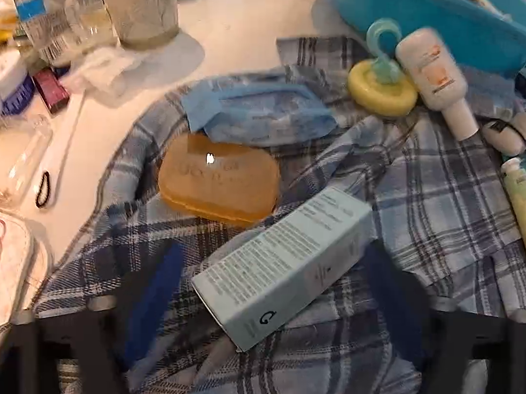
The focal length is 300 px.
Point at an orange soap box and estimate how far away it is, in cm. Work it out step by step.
Pixel: (218, 178)
Endpoints: (160, 165), (279, 196)
Span in pixels = sqrt((279 - 160)^2 + (196 - 165)^2) = 123 px
True span: about 6.2 cm
Distance from the camera = focal length * true span / span in pixels = 300 * 6.2 / 123 = 15.1 cm
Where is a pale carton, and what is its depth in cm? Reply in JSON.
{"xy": [286, 268], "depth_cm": 10.0}
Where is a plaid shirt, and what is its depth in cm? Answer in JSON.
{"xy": [313, 385], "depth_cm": 9.9}
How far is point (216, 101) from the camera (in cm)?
15.3
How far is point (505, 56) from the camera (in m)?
0.195
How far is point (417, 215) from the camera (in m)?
0.166
